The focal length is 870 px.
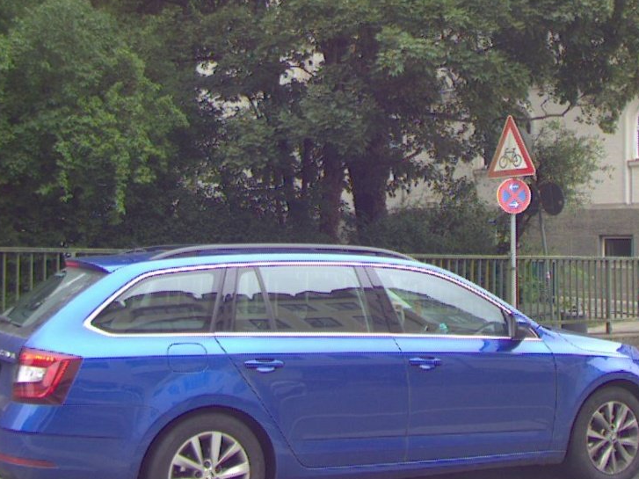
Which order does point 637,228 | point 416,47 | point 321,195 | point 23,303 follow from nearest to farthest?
point 23,303, point 416,47, point 321,195, point 637,228

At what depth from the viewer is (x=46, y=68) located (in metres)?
12.6

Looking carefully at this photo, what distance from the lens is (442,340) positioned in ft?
16.9

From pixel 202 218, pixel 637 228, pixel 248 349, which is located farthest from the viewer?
pixel 637 228

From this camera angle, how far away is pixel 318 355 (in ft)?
15.3

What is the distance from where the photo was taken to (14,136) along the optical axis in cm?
1276

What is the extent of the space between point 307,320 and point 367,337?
0.46m

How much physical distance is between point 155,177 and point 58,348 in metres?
11.2

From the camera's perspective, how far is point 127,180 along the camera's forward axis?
14.3 metres

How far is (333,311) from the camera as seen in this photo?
500 cm

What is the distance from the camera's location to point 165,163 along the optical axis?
49.5ft

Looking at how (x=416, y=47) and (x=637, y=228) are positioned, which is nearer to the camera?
(x=416, y=47)

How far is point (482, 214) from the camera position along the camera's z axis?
69.5ft

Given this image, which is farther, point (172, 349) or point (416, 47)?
point (416, 47)

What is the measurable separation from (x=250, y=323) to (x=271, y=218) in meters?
11.9

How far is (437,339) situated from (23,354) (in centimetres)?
234

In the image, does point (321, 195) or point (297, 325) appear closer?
point (297, 325)

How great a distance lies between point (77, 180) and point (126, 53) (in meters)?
2.08

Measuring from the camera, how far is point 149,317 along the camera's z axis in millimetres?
4476

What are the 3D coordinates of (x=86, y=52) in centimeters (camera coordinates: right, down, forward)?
(-353, -271, 1288)

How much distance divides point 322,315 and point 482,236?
571 inches

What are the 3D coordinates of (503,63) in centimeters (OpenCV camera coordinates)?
(258, -240, 1240)

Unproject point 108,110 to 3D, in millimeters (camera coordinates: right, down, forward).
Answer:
(-3137, -1831, 12625)
